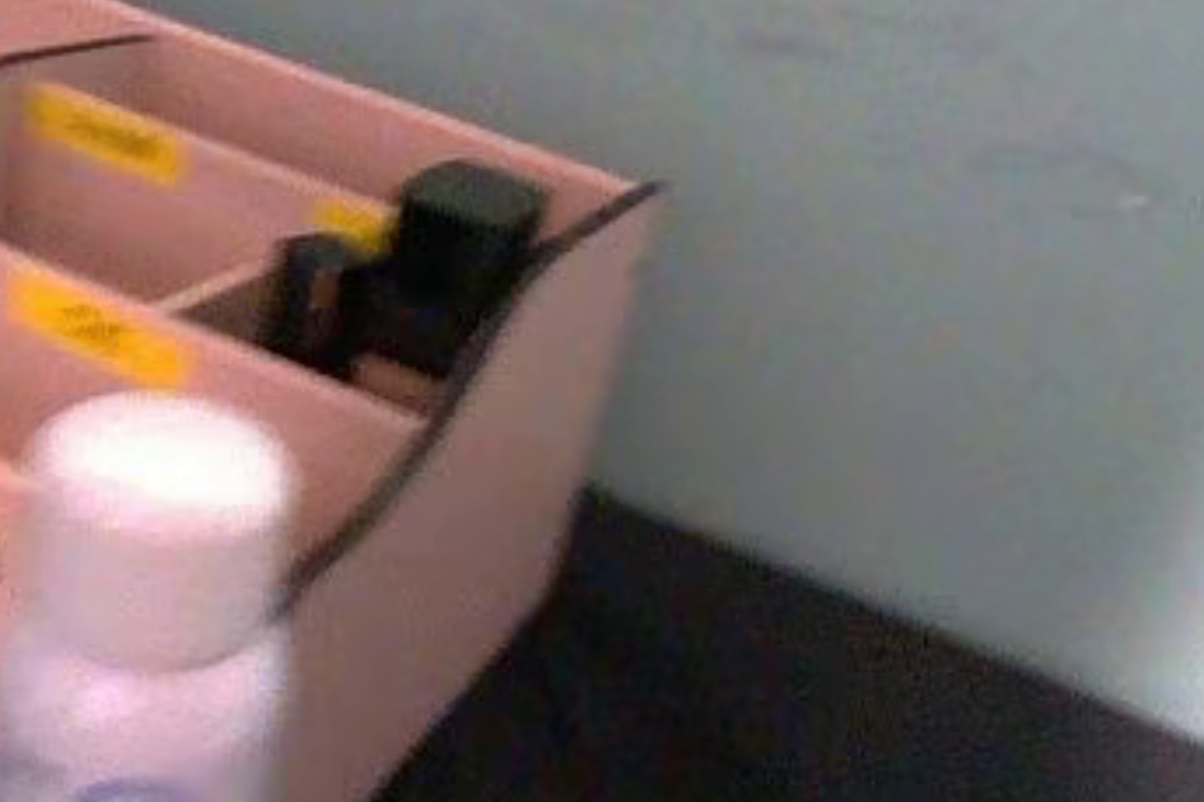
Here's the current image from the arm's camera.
required jaw opening for the cap located at (166, 495) ... 1.3 inches
